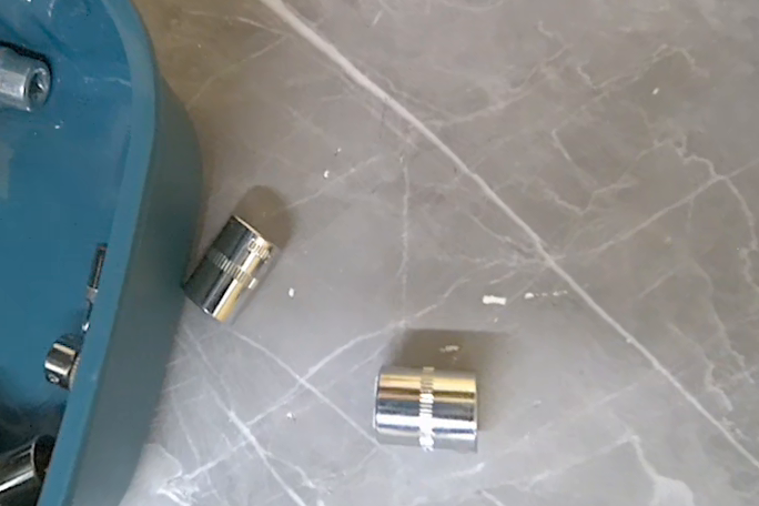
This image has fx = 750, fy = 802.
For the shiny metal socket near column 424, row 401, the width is 2.5 cm.
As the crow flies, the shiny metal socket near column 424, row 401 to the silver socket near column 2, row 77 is 15.8 cm.
